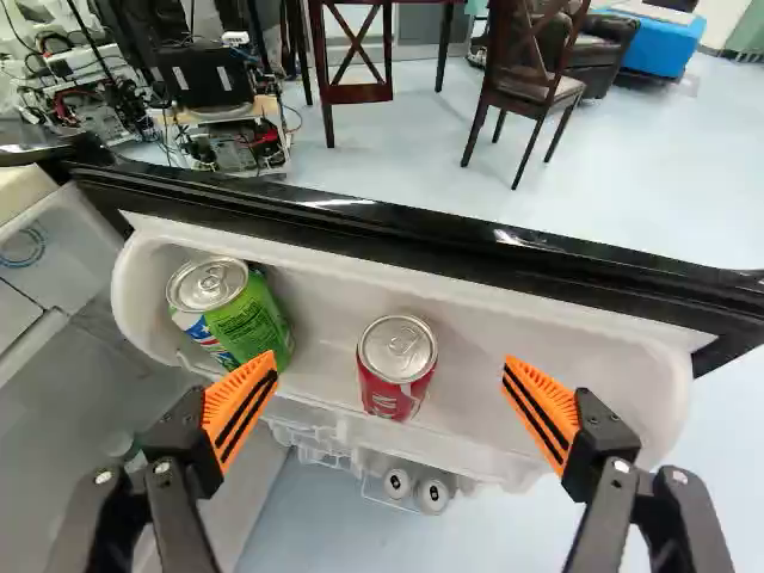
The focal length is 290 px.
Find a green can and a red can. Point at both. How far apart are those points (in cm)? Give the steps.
Green can: at (219, 289), depth: about 19.7 cm
Red can: at (396, 355), depth: about 19.0 cm
Offset across the image: about 13.1 cm
Depth offset = 19.7 - 19.0 = 0.7 cm
Total distance = sqrt(offset across the image^2 + depth offset^2) = sqrt(13.1^2 + 0.7^2) = 13.1 cm
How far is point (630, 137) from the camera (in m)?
2.125
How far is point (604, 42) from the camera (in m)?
2.102
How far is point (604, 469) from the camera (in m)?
0.103
